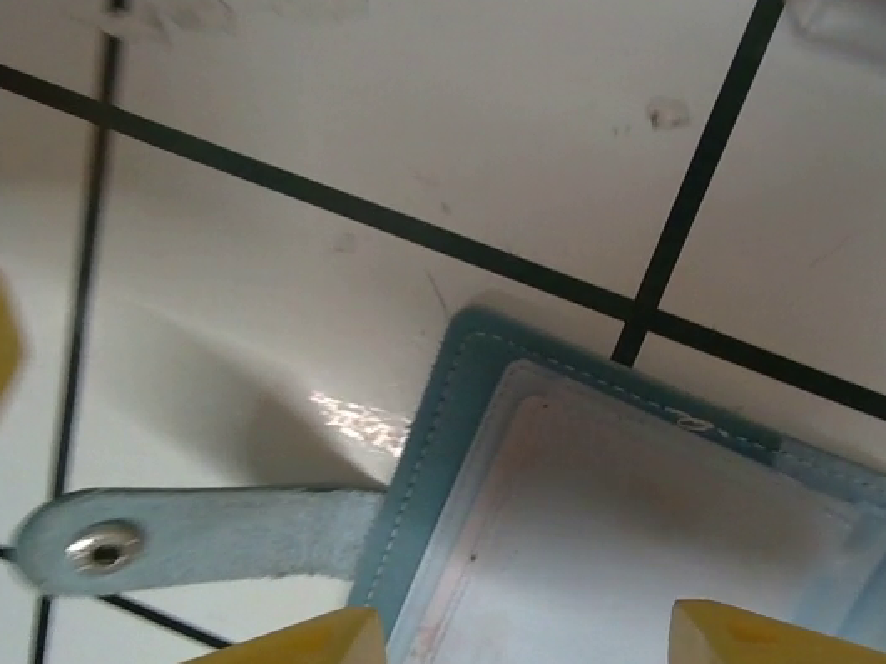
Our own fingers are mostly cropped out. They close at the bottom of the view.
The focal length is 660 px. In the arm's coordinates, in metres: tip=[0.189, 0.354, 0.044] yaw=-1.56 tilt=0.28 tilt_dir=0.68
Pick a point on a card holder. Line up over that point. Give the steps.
Card holder: at (646, 541)
Going straight down, the gripper lands at: (551, 550)
Gap right in the picture ≈ 0.016 m
Gap up in the picture ≈ 0.003 m
Picture right, in the arm's axes = (cos(yaw), sin(yaw)) = (cos(-1.56), sin(-1.56)) = (0.011, -1.000)
Picture up, in the arm's axes = (-sin(yaw), cos(yaw)) = (1.000, 0.011)
Move = gap right × picture right + gap up × picture up = 0.016 × (0.011, -1.000) + 0.003 × (1.000, 0.011) = (0.003, -0.016) m
Target = tip + move = (0.189, 0.354) + (0.003, -0.016) = (0.192, 0.338) m
Distance to move = √(0.003² + (-0.016)²) = 0.016 m
Lined up already (within 0.02 m)? 0.016 < 0.02, so yes
